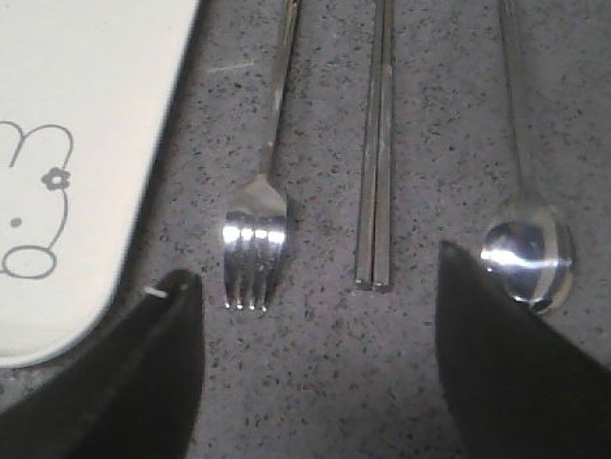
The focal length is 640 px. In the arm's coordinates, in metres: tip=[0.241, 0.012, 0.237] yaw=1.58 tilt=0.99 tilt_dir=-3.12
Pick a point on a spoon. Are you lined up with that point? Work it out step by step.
Spoon: at (528, 248)
Spot straight below the gripper: (333, 454)
Gap right in the picture ≈ 0.082 m
Gap up in the picture ≈ 0.076 m
Picture right, in the arm's axes = (cos(yaw), sin(yaw)) = (cos(1.58), sin(1.58)) = (-0.009, 1.000)
Picture up, in the arm's axes = (-sin(yaw), cos(yaw)) = (-1.000, -0.009)
Move = gap right × picture right + gap up × picture up = 0.082 × (-0.009, 1.000) + 0.076 × (-1.000, -0.009) = (-0.077, 0.081) m
Target = tip + move = (0.241, 0.012) + (-0.077, 0.081) = (0.164, 0.093) m
Length of the move = √((-0.077)² + 0.081²) = 0.112 m
Lined up (within 0.02 m)? 0.112 ≥ 0.02, so no
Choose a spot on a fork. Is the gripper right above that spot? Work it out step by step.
Fork: at (255, 217)
Spot straight below the gripper: (333, 454)
Gap right in the picture ≈ -0.030 m
Gap up in the picture ≈ 0.087 m
Picture right, in the arm's axes = (cos(yaw), sin(yaw)) = (cos(1.58), sin(1.58)) = (-0.009, 1.000)
Picture up, in the arm's axes = (-sin(yaw), cos(yaw)) = (-1.000, -0.009)
Move = gap right × picture right + gap up × picture up = -0.030 × (-0.009, 1.000) + 0.087 × (-1.000, -0.009) = (-0.087, -0.031) m
Target = tip + move = (0.241, 0.012) + (-0.087, -0.031) = (0.154, -0.019) m
Length of the move = √((-0.087)² + (-0.031)²) = 0.092 m
Lined up (within 0.02 m)? 0.092 ≥ 0.02, so no
